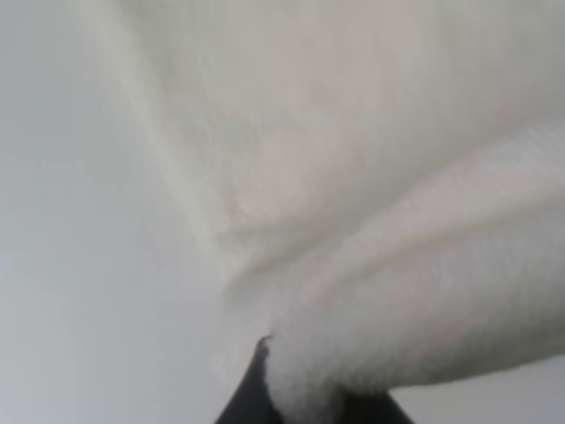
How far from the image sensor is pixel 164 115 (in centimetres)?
23.3

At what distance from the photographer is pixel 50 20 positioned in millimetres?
232

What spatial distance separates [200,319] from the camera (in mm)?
235

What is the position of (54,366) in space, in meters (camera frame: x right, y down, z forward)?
(-0.091, 0.062, 0.234)

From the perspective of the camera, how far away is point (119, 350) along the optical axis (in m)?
0.235

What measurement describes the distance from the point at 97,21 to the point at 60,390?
148mm

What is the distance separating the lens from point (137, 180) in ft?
0.765

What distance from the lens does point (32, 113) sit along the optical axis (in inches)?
9.19

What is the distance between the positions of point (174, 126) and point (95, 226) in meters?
0.051

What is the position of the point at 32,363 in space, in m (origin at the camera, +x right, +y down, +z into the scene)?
(-0.101, 0.061, 0.234)

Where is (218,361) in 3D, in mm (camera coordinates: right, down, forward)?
(-26, 60, 235)

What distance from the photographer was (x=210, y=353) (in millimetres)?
235

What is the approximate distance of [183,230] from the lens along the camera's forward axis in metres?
0.235

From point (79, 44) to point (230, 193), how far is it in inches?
3.31

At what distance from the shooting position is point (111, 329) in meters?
0.235

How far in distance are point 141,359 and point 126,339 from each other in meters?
0.010

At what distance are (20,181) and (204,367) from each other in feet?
0.344

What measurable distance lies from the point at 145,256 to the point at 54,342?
0.050m
